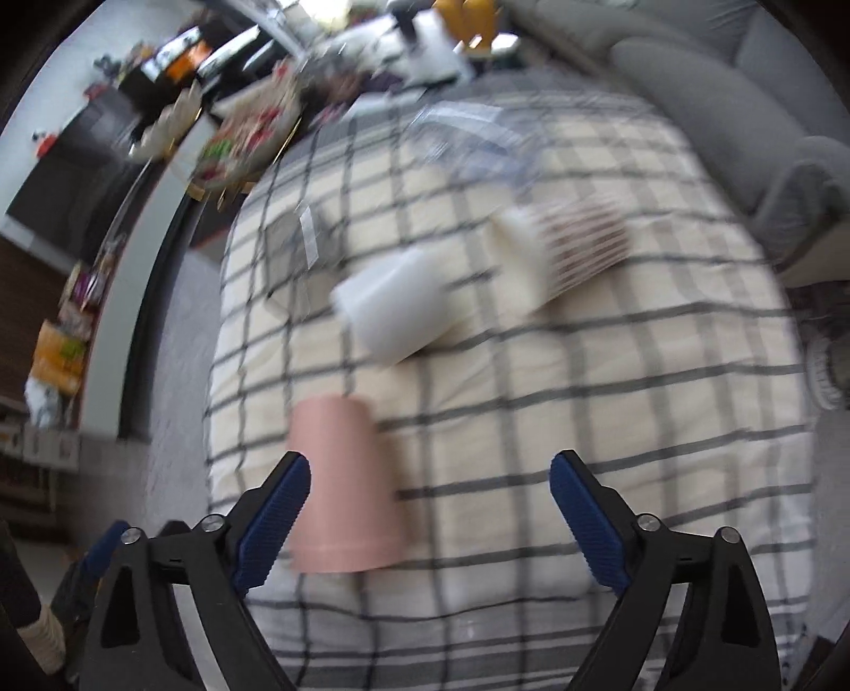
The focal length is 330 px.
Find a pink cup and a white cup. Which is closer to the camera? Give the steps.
Pink cup: pixel (349, 529), depth: about 15.3 cm
White cup: pixel (393, 305), depth: about 18.9 cm
Compare the depths: 15.3 < 18.9
Answer: pink cup
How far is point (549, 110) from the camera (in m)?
0.276
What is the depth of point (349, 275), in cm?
27.6
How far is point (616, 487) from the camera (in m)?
0.175
